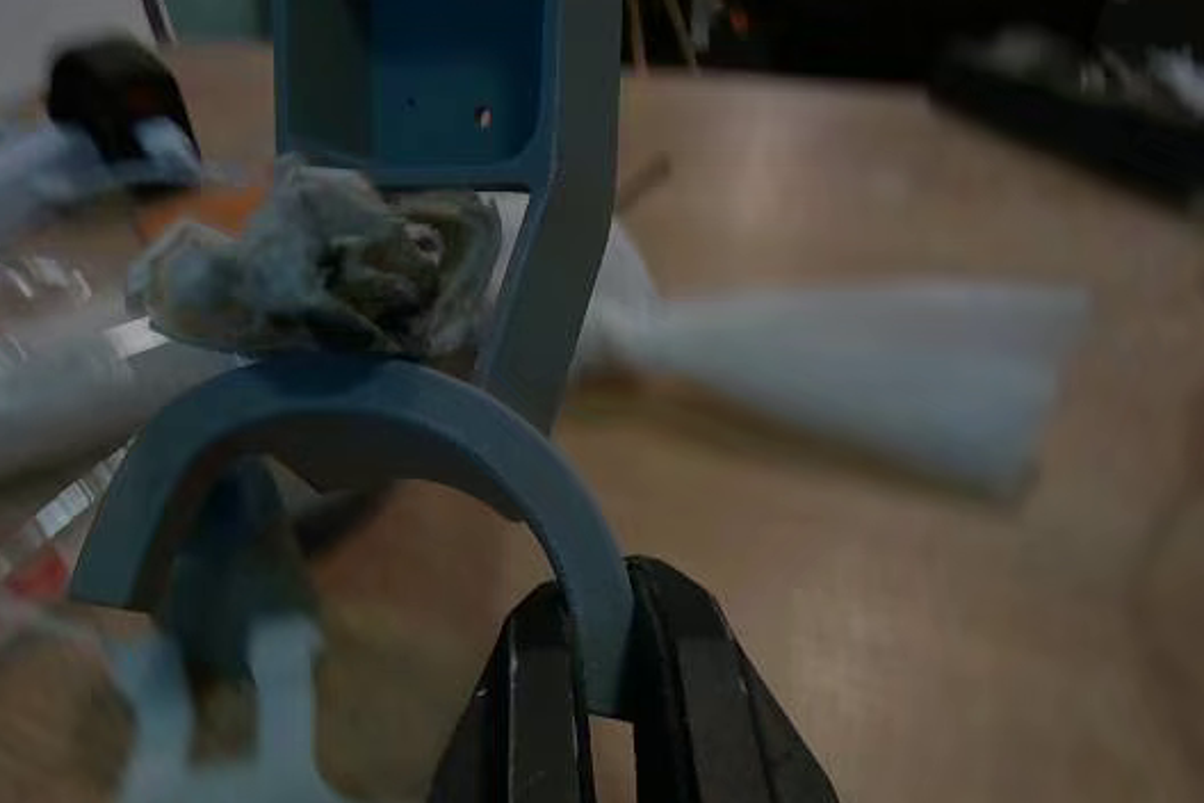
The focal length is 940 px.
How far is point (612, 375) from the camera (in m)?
0.222
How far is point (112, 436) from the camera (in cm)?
21.2
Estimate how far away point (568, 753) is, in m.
0.073
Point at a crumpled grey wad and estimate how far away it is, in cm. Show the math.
Location: (318, 272)
Edge pixels: (296, 349), (333, 170)
Apparent size = sqrt((333 - 296)^2 + (349 - 170)^2) = 183 px
Physical size ≈ 2.0 cm
Depth = focal length * physical size / apparent size = 940 * 2.0 / 183 = 10.3 cm
